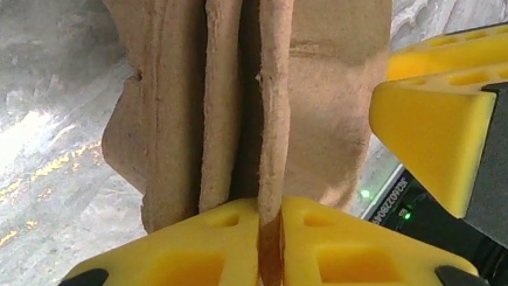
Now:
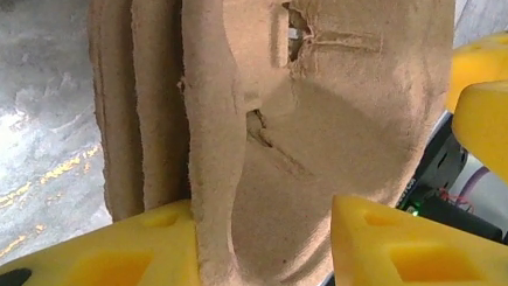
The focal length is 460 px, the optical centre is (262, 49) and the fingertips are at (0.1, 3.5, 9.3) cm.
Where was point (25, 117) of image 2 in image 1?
[15, 117]
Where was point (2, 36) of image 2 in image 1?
out of view
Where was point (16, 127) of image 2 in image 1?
[7, 127]
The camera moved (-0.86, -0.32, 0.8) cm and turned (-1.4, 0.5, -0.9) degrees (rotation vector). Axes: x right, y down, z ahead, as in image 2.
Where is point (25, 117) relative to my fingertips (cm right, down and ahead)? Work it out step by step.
In image 1: (15, 117)
Lens distortion: small
Without the rotation = (15, 117) rotated by (1.4, -0.5, 0.9) degrees = (10, 102)
Parallax in x = 10 - 25 = -15 px
Pixels from centre = 10 - 262 = -252 px
Depth = (focal length · move right - pixels from centre · move ahead) / parallax = (460 · (-0.86) - (-252) · 0.8) / (-15) = (-395.6 - (-201.6)) / (-15) = -194 / (-15) = 12.9 cm
Right of the camera = (x - centre x) · depth / focal length = (25 - 262) · 12.9 / 460 = -6.6 cm
Down from the camera = (y - centre y) · depth / focal length = (117 - 49) · 12.9 / 460 = 1.9 cm
Offset = (right, down, depth) - fingertips = (-6.6, 1.9, 12.9) - (0.1, 3.5, 9.3) = (-6.7, -1.6, 3.6) cm
If I closed now, would that point be between the fingertips? no
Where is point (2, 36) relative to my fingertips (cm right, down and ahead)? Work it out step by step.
In image 1: out of view, so can't triangulate
Depth by eye ≈ 11.7 cm
Right of the camera = (x - centre x) · depth / focal length = (2 - 262) · 11.7 / 460 = -6.6 cm
Down from the camera = (y - centre y) · depth / focal length = (36 - 49) · 11.7 / 460 = -0.3 cm
Offset = (right, down, depth) - fingertips = (-6.6, -0.3, 11.7) - (0.1, 3.5, 9.3) = (-6.7, -3.8, 2.4) cm
If I closed now, would that point be between the fingertips? no
